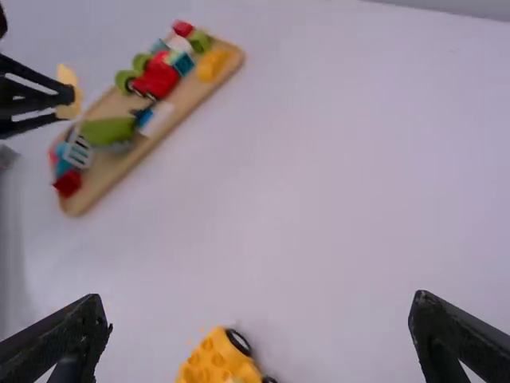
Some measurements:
Q1. Distance, please: fingertips to the yellow car at (221, 359). Use a full sentence.
A1. The gap between the jaw tips and the yellow car at (221, 359) is about 17.3 centimetres.

